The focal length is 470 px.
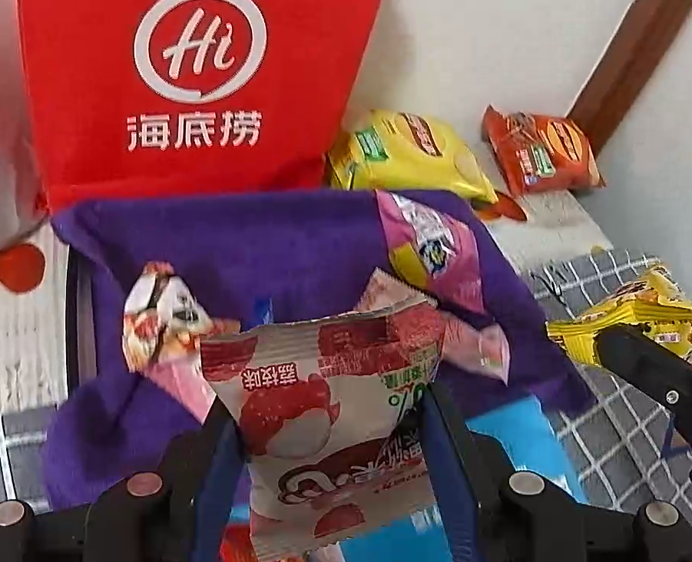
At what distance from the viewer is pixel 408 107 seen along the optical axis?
0.518m

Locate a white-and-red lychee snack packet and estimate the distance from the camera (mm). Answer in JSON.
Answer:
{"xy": [327, 424], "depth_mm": 107}

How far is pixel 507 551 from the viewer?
6.6 centimetres

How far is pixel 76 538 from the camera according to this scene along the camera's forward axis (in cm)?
6.4

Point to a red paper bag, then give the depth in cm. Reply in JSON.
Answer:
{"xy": [197, 47], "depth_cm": 25.7}

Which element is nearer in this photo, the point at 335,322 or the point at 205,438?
the point at 205,438

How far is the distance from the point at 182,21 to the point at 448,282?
25.6cm

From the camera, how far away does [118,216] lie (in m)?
0.313

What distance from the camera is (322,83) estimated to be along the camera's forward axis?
12.29 inches

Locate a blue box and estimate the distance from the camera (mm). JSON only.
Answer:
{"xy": [404, 555], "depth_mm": 196}

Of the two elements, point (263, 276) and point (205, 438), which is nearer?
point (205, 438)

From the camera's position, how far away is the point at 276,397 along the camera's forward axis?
0.102 metres

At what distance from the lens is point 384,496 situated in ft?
0.421

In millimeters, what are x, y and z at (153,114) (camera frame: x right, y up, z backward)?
(-127, 111, -282)

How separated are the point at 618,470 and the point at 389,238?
27.1 centimetres

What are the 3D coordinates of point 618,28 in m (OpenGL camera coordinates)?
(0.392, 0.357, -0.520)

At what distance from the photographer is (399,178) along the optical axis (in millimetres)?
425

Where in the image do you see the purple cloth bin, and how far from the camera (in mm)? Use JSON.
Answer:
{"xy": [266, 246], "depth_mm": 366}

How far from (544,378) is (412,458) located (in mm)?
231

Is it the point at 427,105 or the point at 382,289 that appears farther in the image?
the point at 427,105

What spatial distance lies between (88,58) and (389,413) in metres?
0.261
